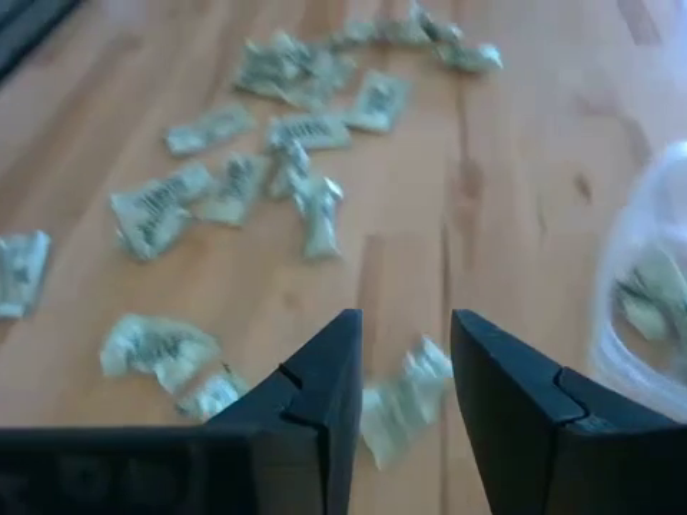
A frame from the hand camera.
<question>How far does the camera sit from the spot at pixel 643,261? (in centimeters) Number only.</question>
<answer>23.4</answer>
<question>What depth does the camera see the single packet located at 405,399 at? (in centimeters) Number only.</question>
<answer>19.7</answer>
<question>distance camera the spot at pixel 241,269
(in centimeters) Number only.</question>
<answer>25.9</answer>
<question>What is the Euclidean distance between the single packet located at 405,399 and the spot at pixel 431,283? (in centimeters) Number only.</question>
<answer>6.7</answer>
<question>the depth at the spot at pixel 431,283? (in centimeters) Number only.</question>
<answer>24.1</answer>
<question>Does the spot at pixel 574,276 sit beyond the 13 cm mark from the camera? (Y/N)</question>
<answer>Y.</answer>
